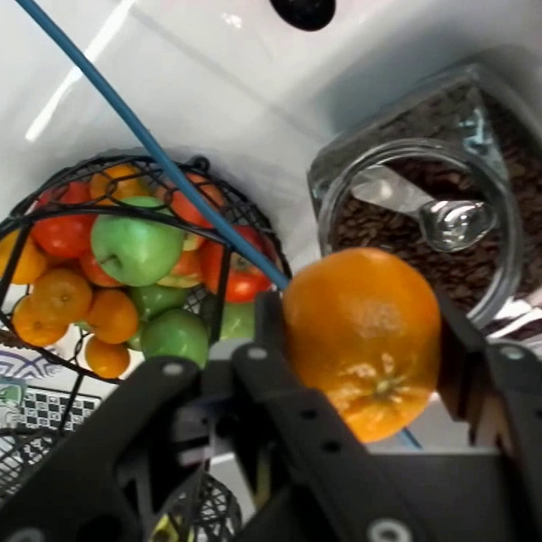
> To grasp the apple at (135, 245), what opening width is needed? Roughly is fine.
Just about 7 cm.
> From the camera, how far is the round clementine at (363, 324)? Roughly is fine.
I'd say 14 cm.
